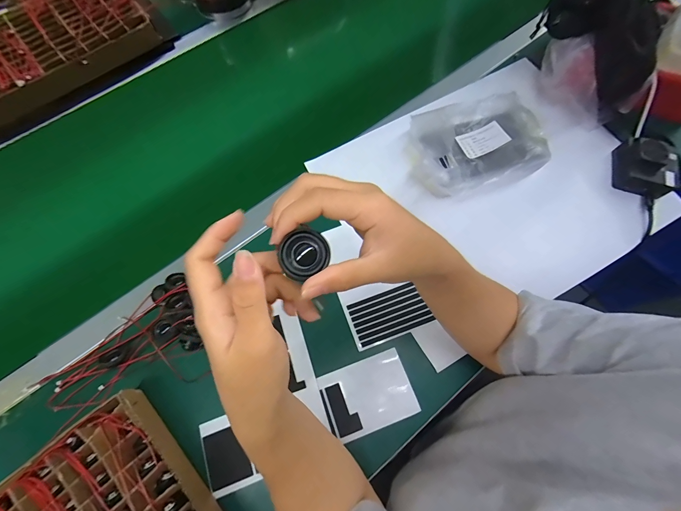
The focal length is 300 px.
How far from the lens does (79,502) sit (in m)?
0.32

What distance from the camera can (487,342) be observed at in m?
0.32

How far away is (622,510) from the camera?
18.2 cm

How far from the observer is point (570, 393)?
246 millimetres

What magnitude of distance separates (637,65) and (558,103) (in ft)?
0.34

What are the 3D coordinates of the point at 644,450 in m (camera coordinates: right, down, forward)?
(0.191, 0.122, 0.192)

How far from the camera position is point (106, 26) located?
1.892 feet

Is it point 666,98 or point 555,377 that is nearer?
point 555,377

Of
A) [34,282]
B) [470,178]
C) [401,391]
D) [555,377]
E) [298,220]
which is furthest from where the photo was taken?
[34,282]

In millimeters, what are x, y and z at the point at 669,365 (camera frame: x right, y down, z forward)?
(211, 71, 196)

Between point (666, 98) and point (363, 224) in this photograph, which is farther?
point (666, 98)

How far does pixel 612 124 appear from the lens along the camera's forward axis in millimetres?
502

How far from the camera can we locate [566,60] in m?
0.48

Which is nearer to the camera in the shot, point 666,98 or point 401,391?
point 401,391

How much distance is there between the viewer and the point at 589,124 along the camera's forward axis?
1.631 feet

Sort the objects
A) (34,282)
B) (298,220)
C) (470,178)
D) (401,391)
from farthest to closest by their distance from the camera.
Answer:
(34,282) > (470,178) > (401,391) > (298,220)

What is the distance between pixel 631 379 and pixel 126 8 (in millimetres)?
921

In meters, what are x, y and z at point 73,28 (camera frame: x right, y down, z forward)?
(-0.508, -0.432, 0.580)

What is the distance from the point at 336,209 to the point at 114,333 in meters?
0.43

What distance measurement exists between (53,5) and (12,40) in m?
0.11

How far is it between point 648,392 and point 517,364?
10.7 centimetres

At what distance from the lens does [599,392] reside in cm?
22.8

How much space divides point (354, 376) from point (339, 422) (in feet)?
0.19
